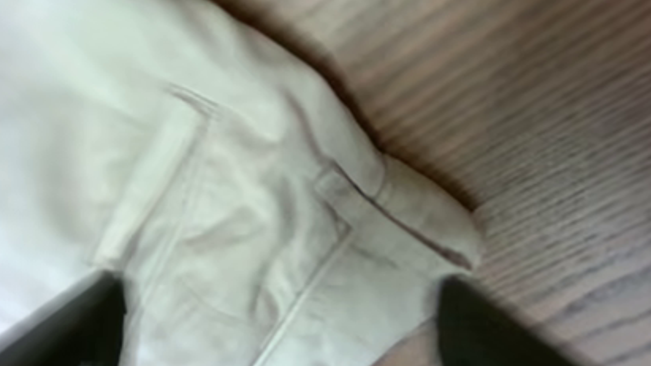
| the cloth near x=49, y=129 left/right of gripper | left |
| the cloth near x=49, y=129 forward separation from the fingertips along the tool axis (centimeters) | 10.6 |
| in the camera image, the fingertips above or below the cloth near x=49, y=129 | below |
